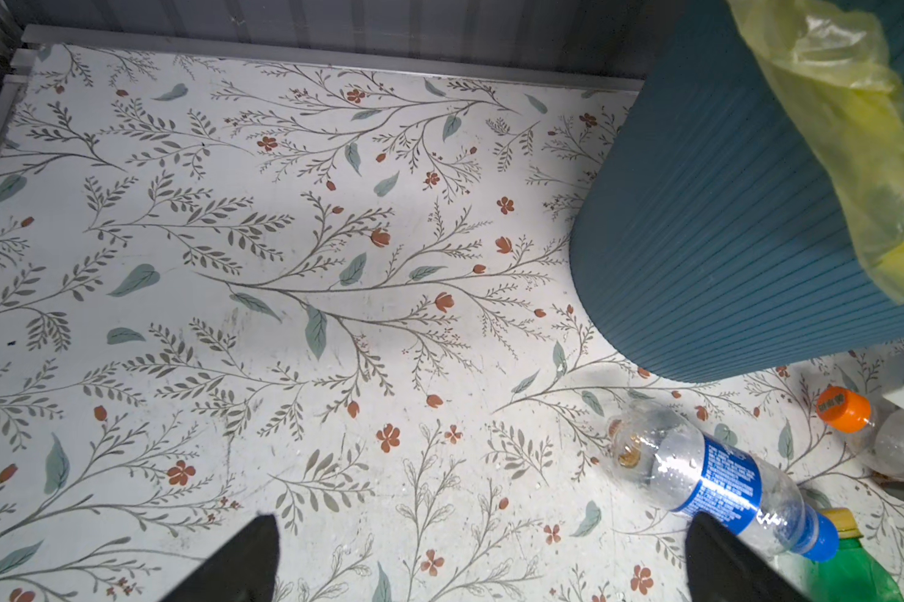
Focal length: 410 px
**When the green bottle @ <852, 588> is moved to the blue-labelled bottle @ <693, 474>, does it go right or left in the photo?**
left

**Is the end effector offset to the right relative to the blue cap @ <823, 551>?**
No

**If the robot picked up the blue-labelled bottle @ <693, 474> and carried it over to the green bottle @ <852, 588>, would it move up or down in the image?**
down

